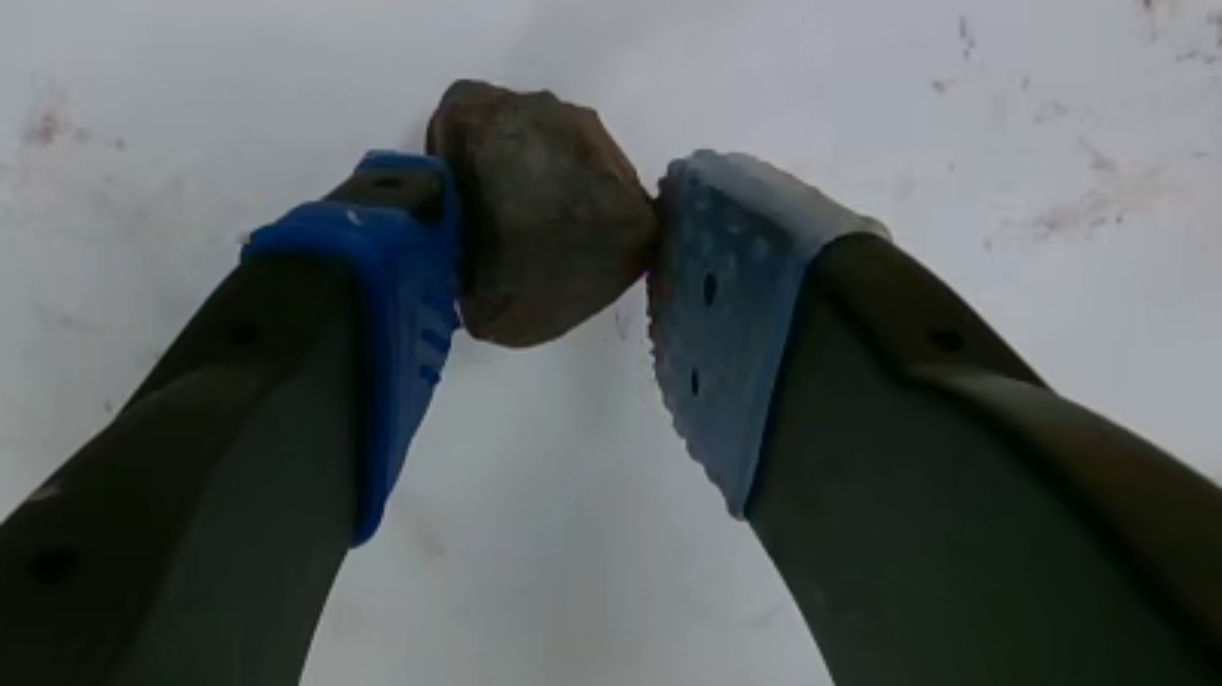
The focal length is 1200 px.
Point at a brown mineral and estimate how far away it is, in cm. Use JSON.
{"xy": [537, 221], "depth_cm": 13.1}
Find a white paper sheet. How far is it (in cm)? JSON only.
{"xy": [991, 74], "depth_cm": 13.0}
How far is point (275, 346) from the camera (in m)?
0.099
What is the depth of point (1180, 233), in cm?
13.5
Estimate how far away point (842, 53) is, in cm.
13.0
